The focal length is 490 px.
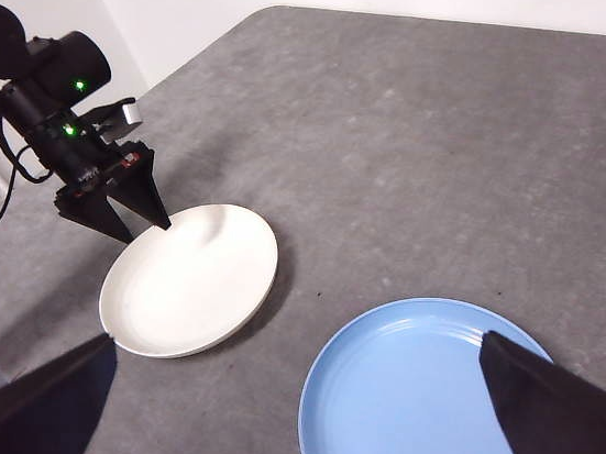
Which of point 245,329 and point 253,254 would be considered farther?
point 253,254

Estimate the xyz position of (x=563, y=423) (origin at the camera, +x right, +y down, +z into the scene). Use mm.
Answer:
(47, 36, 90)

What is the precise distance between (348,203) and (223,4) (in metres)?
0.726

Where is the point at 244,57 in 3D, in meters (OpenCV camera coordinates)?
(-0.102, -0.297, 0.872)

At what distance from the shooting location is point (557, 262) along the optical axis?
0.455m

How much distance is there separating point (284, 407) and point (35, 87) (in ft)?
1.165

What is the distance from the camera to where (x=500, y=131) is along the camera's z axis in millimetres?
589

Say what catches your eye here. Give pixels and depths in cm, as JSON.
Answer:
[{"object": "blue plate", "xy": [410, 397], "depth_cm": 40.0}]

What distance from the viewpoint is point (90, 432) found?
0.111 metres

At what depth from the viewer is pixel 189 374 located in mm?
470

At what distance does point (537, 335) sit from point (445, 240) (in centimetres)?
12.7

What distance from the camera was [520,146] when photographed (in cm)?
56.4

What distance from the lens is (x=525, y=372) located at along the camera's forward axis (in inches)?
3.97

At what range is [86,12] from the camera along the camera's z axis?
133.8 cm

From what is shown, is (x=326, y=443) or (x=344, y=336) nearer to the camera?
(x=326, y=443)

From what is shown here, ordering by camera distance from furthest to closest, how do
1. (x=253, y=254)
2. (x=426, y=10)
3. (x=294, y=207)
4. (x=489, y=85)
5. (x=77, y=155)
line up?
1. (x=426, y=10)
2. (x=489, y=85)
3. (x=294, y=207)
4. (x=253, y=254)
5. (x=77, y=155)

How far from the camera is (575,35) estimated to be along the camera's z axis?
67.8 centimetres

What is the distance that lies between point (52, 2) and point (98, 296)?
1.041 m
